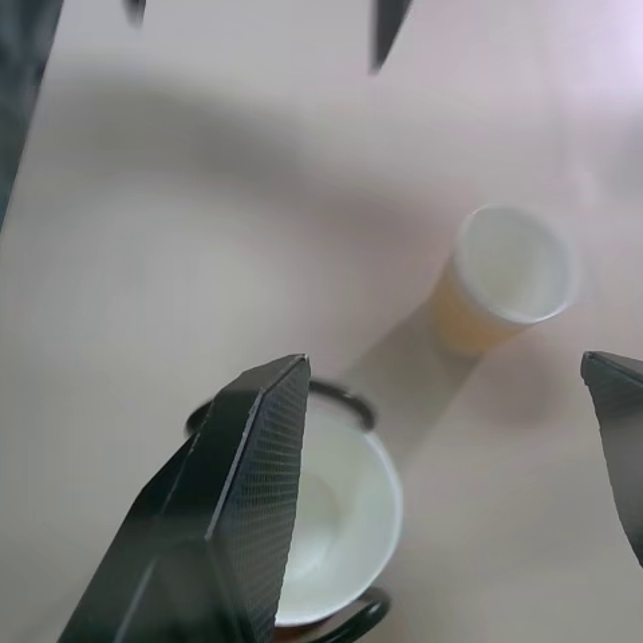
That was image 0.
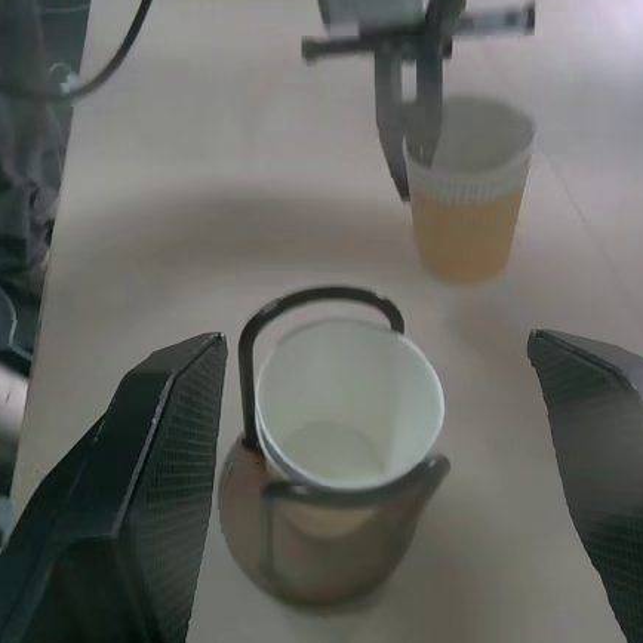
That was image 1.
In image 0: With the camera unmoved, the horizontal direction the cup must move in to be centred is left.
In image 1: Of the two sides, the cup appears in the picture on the right.
